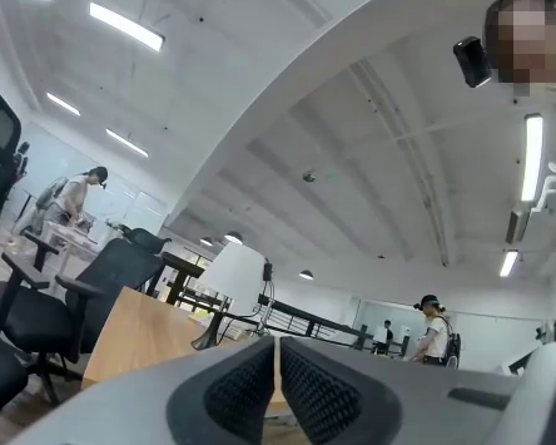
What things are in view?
Office chairs, a light wooden panel, a white lampshade-like object, ceiling lights, people wearing caps and backpacks, and dark gripper fingers are in view.
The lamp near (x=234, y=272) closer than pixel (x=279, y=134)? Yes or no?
yes
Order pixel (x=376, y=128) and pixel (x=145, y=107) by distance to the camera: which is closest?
pixel (x=376, y=128)
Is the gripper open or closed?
The gripper looks nearly closed, with only a narrow gap between its fingers.
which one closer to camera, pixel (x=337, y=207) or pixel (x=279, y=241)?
pixel (x=337, y=207)
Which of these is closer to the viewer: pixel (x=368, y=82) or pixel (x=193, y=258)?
pixel (x=368, y=82)
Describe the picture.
A tilted wide-angle view looks up across a bright white room with ceiling lights, black office chairs and several people in the background.
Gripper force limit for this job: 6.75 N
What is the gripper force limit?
6.75 N
